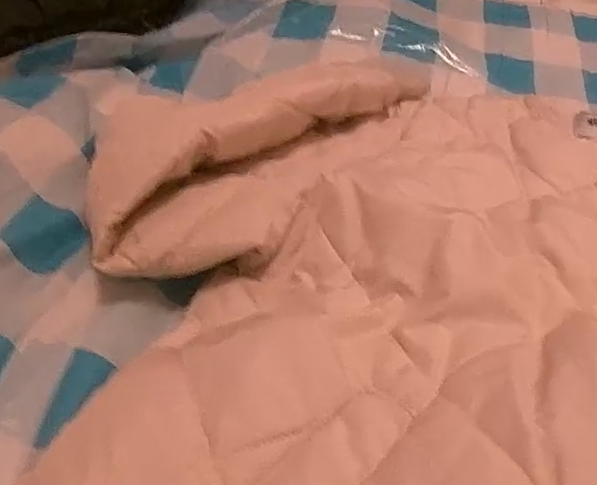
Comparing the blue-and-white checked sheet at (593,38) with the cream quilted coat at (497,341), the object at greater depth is the blue-and-white checked sheet.
